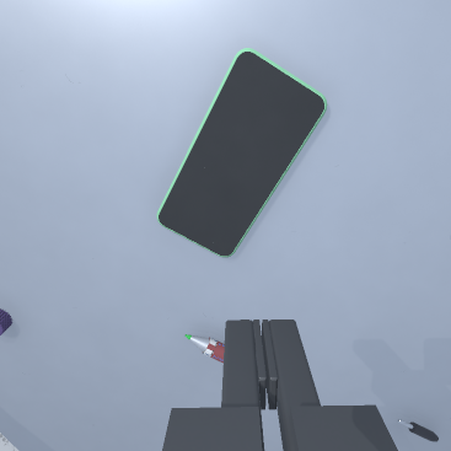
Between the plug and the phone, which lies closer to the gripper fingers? The phone
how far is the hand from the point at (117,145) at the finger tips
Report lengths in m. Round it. About 0.20 m
